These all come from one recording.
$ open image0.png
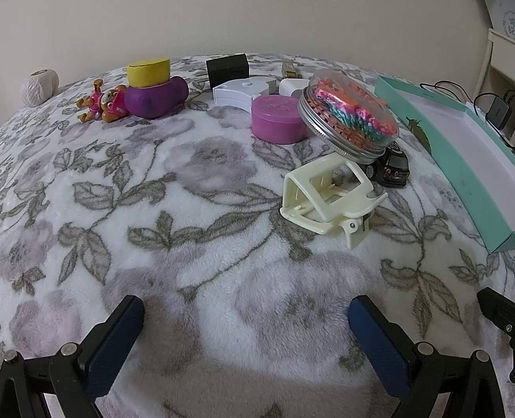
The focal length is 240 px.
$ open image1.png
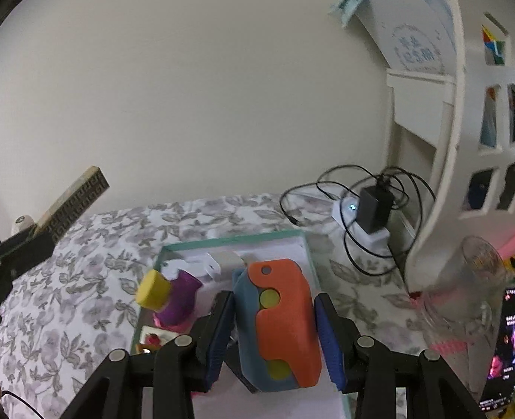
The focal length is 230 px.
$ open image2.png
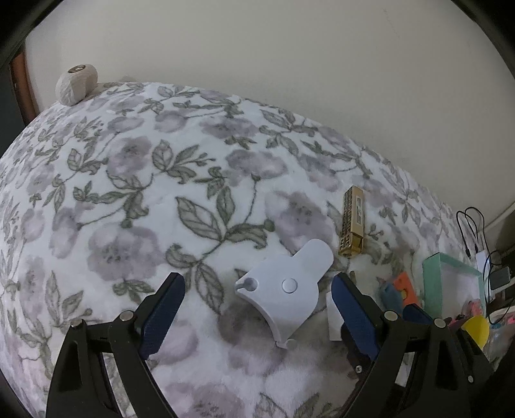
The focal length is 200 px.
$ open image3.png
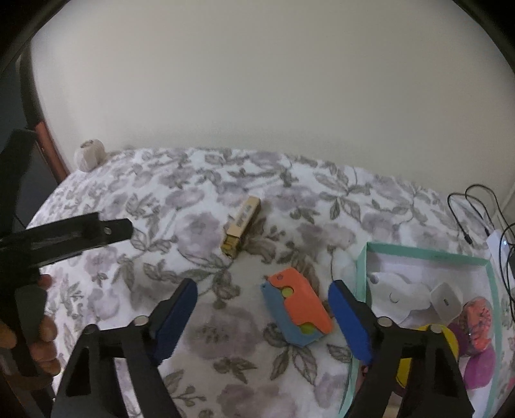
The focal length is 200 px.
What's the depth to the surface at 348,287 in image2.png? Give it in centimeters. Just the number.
9.2

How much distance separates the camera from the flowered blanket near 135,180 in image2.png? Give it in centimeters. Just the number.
17.3

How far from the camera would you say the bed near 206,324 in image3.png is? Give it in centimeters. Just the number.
16.2

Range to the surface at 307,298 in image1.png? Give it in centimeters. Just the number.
10.8

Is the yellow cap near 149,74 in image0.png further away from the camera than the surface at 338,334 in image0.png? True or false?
True

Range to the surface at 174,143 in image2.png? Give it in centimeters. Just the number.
20.7

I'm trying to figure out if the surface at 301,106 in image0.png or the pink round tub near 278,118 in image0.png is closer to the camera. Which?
surface at 301,106 in image0.png

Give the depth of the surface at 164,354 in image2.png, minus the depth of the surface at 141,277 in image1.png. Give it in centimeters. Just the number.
-22.6

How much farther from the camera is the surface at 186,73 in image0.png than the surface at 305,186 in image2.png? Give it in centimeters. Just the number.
13.4

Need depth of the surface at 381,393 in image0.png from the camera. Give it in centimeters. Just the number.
7.5

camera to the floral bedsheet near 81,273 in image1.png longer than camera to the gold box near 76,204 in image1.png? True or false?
True

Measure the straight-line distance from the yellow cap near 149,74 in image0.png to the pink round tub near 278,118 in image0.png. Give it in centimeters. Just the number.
13.4

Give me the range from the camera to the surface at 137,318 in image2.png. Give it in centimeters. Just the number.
6.6

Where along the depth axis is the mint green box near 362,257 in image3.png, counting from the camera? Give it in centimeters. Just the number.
16.8

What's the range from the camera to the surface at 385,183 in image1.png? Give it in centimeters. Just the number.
28.5

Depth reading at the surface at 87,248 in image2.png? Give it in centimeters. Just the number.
12.9

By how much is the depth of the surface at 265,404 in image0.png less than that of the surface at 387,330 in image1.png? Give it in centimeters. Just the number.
13.9

